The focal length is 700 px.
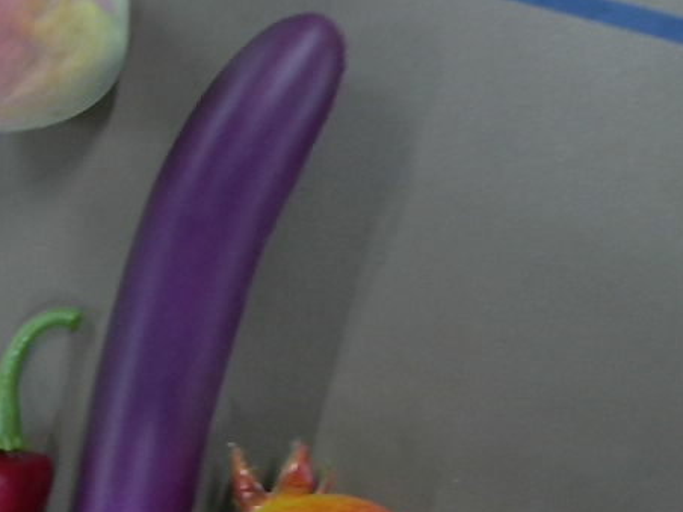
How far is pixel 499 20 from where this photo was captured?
25.2 centimetres

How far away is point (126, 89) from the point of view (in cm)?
25.8

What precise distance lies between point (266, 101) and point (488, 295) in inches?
4.00

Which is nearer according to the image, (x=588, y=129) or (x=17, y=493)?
(x=17, y=493)

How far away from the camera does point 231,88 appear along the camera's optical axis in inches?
8.77

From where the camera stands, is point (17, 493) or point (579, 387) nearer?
point (17, 493)

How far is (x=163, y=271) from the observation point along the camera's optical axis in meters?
0.22

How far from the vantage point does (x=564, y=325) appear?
24.4 cm

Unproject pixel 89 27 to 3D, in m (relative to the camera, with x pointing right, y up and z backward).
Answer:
(-0.078, 0.071, -0.211)

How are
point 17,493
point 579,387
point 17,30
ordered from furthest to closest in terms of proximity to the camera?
point 579,387
point 17,493
point 17,30

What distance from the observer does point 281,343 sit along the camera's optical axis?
248 mm

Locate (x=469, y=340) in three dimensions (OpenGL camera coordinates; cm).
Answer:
(4.4, -2.9, -24.5)

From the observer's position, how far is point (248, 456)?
0.808ft

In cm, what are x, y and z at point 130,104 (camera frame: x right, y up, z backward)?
(-7.9, 5.7, -25.7)

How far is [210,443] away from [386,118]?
131 millimetres

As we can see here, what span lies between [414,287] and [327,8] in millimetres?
109

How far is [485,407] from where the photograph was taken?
9.60 inches

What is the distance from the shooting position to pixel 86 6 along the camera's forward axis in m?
0.21

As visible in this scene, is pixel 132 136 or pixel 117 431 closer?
pixel 117 431

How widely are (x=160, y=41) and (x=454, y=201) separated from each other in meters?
0.12

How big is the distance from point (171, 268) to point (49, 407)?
0.08m

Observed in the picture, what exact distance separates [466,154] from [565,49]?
5.4 cm

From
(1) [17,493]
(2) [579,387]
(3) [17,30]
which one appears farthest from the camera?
(2) [579,387]
